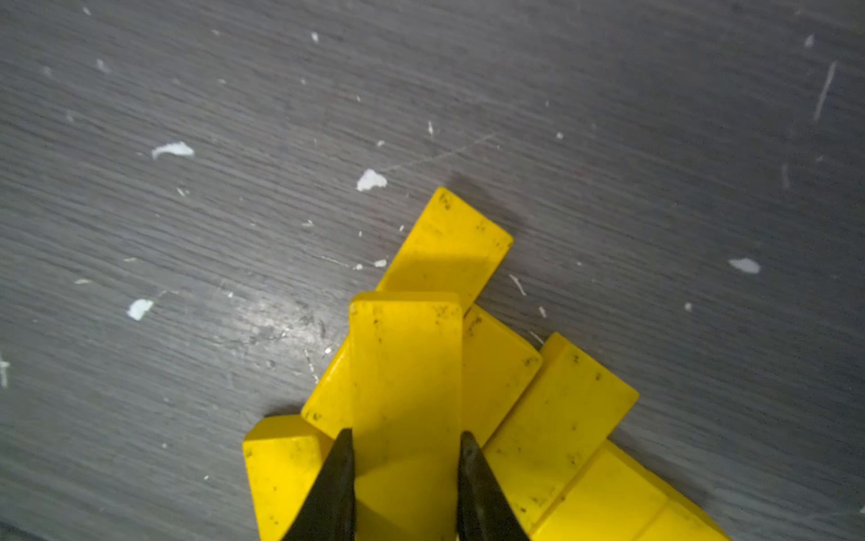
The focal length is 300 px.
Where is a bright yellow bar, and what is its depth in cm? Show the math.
Position in the image: (403, 327)
Edges: (353, 416), (459, 417)
Size in the image = √((459 − 353)² + (417 − 416)²) = 106 px
True size ≈ 2.6 cm
Distance from the camera = focal length × true size ÷ size in the image = 300 × 2.6 ÷ 106 = 7.4 cm
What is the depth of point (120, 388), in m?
0.123
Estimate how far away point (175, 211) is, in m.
0.112
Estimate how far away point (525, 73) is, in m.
0.099
